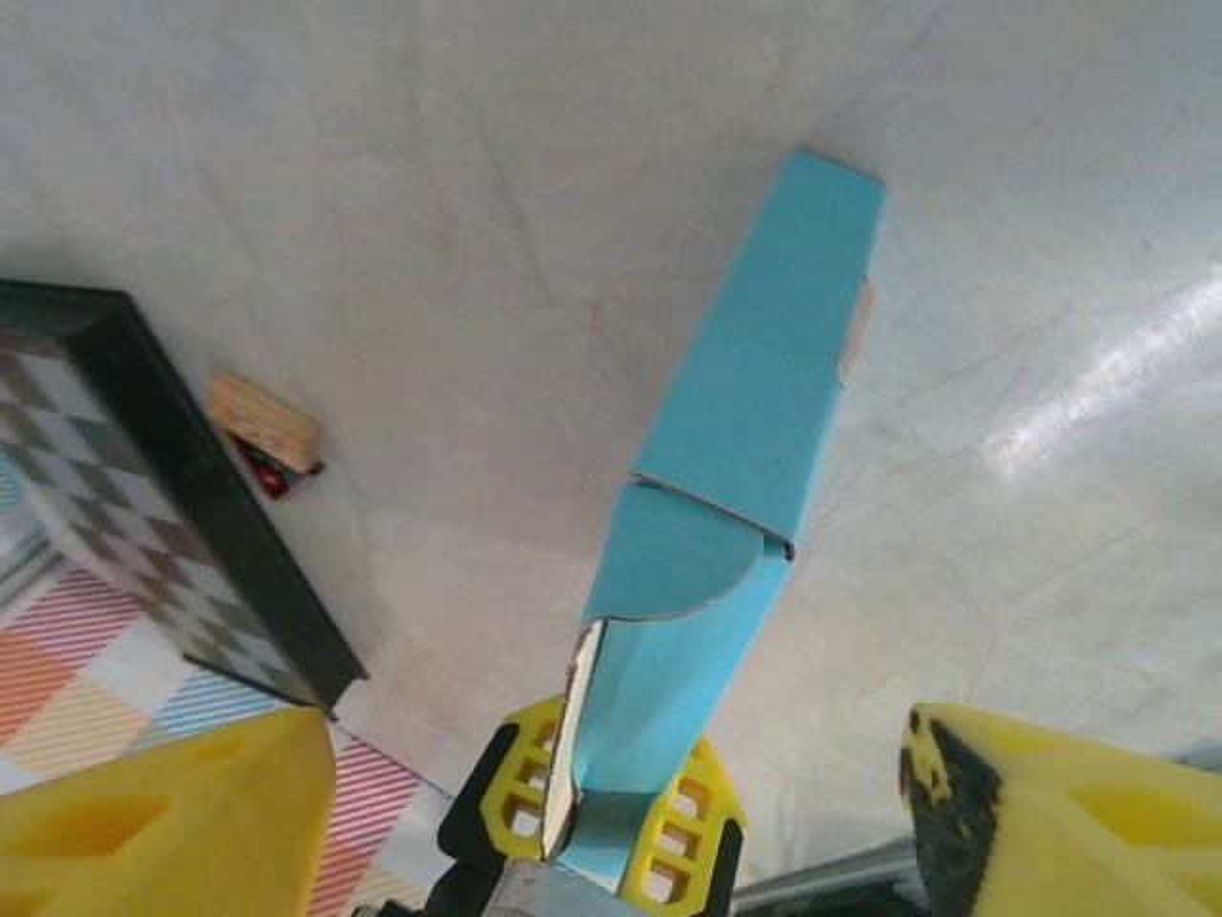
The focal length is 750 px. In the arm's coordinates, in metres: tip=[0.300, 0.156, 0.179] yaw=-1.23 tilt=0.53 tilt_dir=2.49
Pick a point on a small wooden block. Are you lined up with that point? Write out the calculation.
Small wooden block: at (262, 425)
Spot straight below the gripper: (687, 597)
Error right in the picture: about -0.275 m
Error up in the picture: about -0.155 m (as if seen from straight overhead; perspective puts the point's pixel above the landing spot)
Picture right, in the arm's axes = (cos(yaw), sin(yaw)) = (cos(-1.23), sin(-1.23)) = (0.334, -0.942)
Picture up, in the arm's axes = (-sin(yaw), cos(yaw)) = (0.942, 0.334)
Move = error right * picture right + error up * picture up = -0.275 * (0.334, -0.942) + (-0.155) * (0.942, 0.334) = (-0.238, 0.207) m
New position = tip + move = (0.300, 0.156) + (-0.238, 0.207) = (0.062, 0.363) m
Length of the move = sqrt((-0.238)^2 + 0.207^2) = 0.315 m
Lined up (within 0.02 m)? 0.315 >= 0.02, so no
